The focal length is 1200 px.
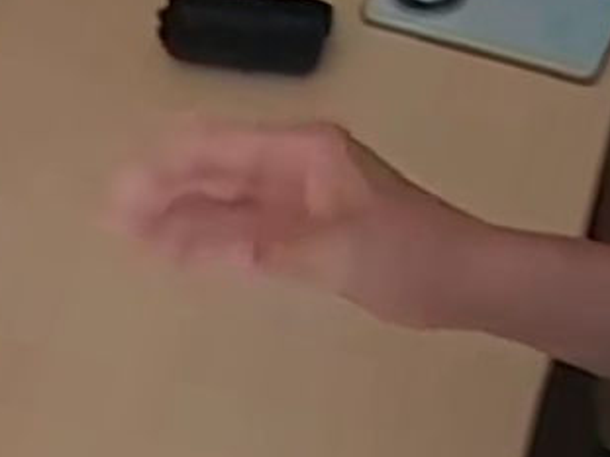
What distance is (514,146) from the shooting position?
80.4 centimetres

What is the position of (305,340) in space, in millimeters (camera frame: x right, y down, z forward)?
(0, 53, 575)

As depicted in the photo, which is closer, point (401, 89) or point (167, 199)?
point (167, 199)

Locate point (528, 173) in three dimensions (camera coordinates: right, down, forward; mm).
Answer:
(150, -37, 804)

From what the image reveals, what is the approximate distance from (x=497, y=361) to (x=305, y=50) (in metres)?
0.327

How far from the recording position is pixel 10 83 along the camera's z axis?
3.116 ft

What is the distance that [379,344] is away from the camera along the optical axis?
579mm

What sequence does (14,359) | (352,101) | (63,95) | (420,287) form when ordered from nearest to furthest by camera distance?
(420,287) → (14,359) → (352,101) → (63,95)

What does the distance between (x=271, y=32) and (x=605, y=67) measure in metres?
0.224

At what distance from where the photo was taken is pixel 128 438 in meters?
0.563

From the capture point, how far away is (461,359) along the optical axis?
580 mm

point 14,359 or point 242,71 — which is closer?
point 14,359

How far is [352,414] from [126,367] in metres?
0.110

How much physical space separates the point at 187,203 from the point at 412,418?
0.161m

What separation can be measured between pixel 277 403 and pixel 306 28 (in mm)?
330

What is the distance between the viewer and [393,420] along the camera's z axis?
582 millimetres

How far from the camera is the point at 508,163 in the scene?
80.7 cm

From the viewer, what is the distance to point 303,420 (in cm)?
57.7

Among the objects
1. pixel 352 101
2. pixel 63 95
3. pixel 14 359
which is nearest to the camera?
pixel 14 359

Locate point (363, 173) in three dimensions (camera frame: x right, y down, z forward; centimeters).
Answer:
(2.3, -2.2, 48.0)

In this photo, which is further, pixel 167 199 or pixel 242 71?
pixel 242 71

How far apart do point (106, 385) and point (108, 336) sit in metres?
0.023

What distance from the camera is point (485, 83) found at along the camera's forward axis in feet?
2.627
